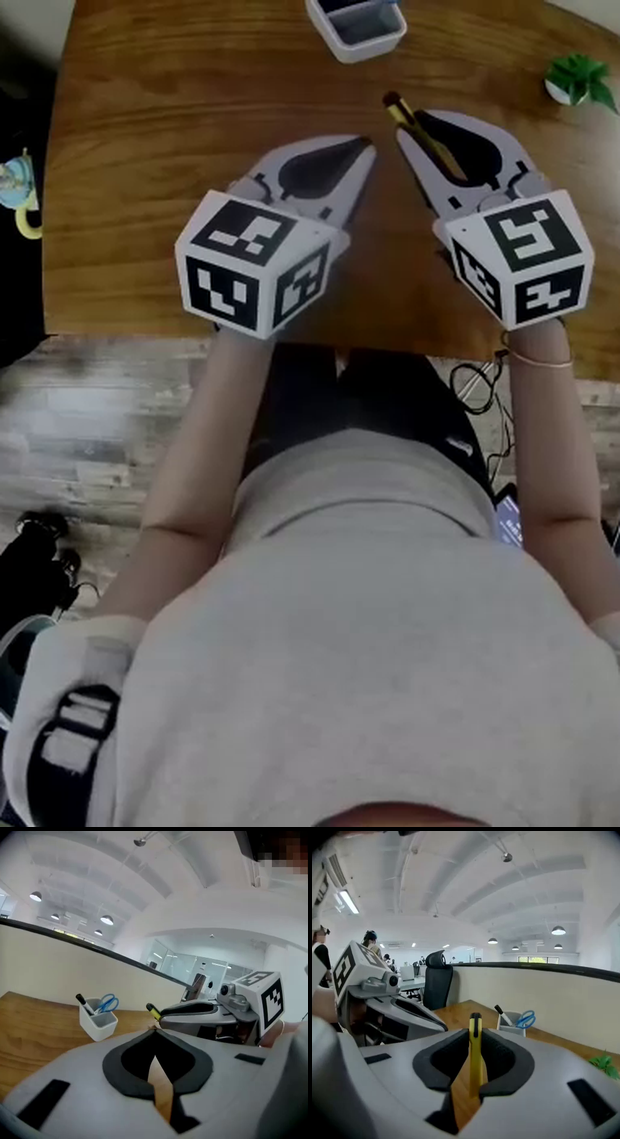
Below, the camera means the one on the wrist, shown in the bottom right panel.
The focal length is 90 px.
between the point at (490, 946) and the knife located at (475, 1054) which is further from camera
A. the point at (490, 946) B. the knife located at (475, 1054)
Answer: A
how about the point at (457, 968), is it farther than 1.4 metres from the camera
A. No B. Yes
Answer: A
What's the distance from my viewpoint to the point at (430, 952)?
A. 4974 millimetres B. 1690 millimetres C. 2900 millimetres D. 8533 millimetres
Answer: A
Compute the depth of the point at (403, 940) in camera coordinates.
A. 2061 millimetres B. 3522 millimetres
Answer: B
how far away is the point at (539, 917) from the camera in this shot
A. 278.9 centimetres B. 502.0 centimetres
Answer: A
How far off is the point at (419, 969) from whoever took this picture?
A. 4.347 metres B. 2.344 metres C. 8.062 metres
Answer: B
